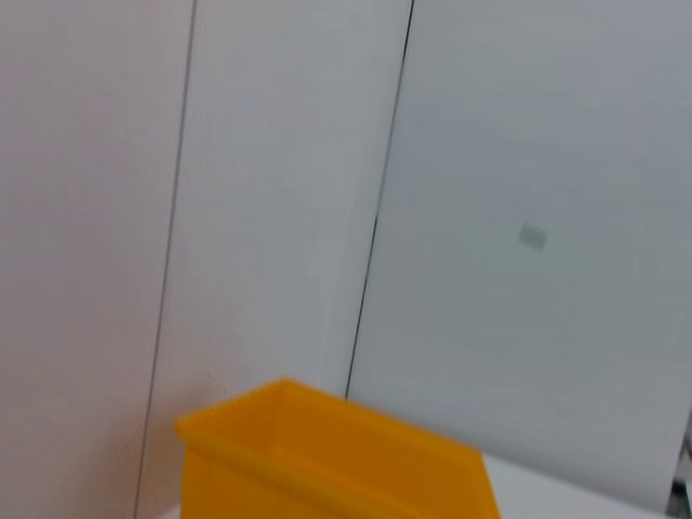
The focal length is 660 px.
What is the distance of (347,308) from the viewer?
2.750 feet

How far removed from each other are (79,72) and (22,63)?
3.8cm

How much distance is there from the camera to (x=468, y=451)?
1.641 feet

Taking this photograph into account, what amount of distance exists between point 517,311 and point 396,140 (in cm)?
25.9

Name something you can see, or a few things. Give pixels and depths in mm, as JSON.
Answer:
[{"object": "trash can", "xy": [324, 454], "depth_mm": 551}]

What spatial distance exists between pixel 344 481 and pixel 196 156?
0.288 metres

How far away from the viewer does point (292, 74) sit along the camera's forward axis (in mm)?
593

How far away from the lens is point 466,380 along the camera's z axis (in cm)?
82.8

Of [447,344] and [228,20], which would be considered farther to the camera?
[447,344]

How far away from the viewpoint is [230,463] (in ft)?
1.434

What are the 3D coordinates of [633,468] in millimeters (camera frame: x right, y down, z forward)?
(335, 236, 759)

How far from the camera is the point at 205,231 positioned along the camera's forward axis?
53.3cm

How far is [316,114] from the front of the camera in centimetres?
64.8

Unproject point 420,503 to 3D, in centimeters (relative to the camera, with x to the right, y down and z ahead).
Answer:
(6.3, 18.8, 51.7)

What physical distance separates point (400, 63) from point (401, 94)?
0.121 feet

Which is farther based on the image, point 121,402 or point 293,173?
point 293,173

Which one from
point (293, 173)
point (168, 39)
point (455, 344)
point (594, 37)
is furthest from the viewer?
point (455, 344)

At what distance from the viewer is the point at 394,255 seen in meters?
0.849
